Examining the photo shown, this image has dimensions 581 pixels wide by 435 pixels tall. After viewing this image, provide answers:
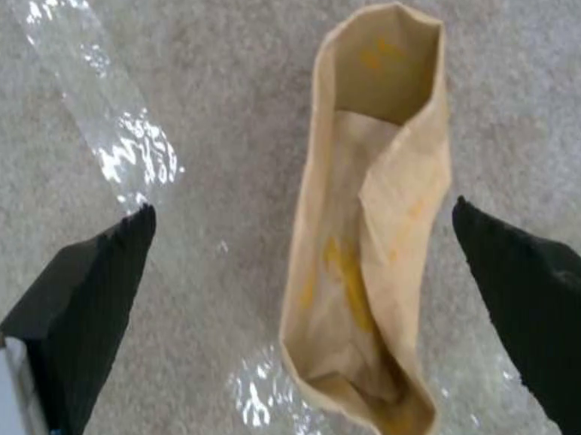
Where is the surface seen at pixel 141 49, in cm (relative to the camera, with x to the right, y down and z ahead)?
(-9.9, -8.4, 23.8)

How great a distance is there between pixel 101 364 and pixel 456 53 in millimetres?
291

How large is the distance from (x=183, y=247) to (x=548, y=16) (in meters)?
0.321

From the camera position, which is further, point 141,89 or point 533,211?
point 533,211

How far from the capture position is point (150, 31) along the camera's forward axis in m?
0.241

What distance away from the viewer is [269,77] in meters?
0.254

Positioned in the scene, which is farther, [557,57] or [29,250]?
[557,57]

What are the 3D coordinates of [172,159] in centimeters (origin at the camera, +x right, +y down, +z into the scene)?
(-7.7, -2.8, 23.3)

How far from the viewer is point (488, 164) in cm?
27.8

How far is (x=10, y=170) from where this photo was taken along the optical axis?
0.213 meters

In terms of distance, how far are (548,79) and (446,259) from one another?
0.484 feet

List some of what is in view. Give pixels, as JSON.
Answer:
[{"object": "cardboard scrap", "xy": [369, 249]}]

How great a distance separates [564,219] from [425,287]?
0.407ft

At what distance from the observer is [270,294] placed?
0.771 ft

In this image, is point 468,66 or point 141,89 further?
point 468,66

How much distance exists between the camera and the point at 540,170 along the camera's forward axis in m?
0.287

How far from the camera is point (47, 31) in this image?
22.8 centimetres

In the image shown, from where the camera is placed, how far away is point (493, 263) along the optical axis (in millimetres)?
106
